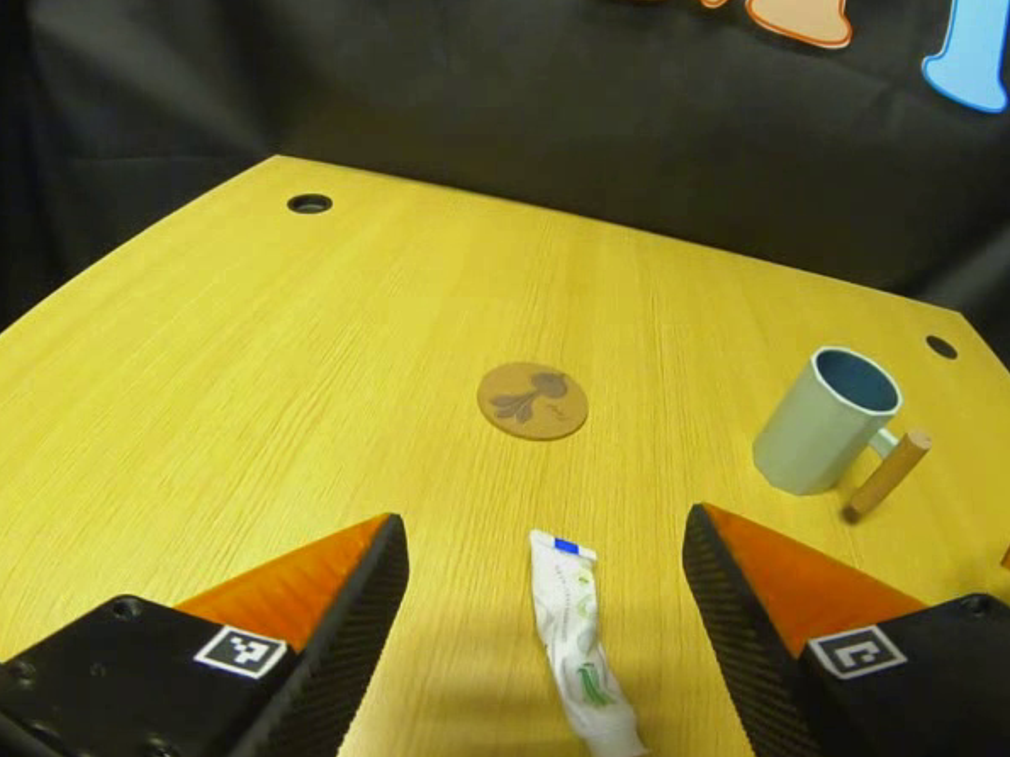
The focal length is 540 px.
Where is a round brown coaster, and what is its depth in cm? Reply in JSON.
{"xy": [533, 403], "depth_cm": 39.2}
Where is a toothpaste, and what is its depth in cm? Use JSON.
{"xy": [581, 645], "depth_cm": 21.6}
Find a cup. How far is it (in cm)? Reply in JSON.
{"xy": [829, 420], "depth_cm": 29.9}
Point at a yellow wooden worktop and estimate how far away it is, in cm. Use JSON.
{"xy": [179, 403], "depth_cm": 31.0}
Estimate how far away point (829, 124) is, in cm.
61.3
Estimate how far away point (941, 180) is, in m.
0.620
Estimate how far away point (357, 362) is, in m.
0.396
